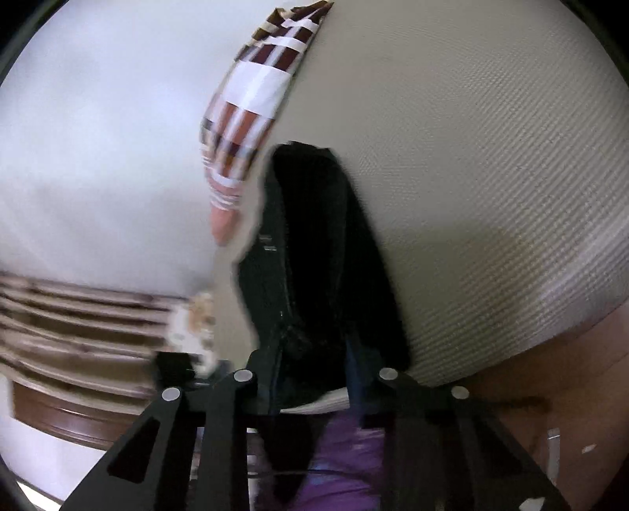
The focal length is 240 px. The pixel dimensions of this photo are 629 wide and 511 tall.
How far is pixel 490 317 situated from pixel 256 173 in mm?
497

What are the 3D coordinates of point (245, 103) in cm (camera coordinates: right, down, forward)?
(-14.0, -33.5, 40.2)

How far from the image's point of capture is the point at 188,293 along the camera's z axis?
1.312 meters

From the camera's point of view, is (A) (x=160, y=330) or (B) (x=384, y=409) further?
(A) (x=160, y=330)

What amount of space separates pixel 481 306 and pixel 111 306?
1.561m

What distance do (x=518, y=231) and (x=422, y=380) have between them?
96 millimetres

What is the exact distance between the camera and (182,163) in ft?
2.156

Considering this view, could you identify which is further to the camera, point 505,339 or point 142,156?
point 142,156

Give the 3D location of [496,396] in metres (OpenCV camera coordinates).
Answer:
(0.090, 0.064, 0.081)

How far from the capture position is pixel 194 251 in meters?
1.033

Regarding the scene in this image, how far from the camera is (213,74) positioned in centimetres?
44.5

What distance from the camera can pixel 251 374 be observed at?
0.255 ft

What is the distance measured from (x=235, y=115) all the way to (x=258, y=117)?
5.6 centimetres

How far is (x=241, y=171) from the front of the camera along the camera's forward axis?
1.669 feet

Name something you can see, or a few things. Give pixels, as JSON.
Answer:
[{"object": "jeans", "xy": [314, 251]}]

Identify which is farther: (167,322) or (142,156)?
(167,322)

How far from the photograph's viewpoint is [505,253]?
0.284 ft

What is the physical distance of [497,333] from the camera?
86 mm
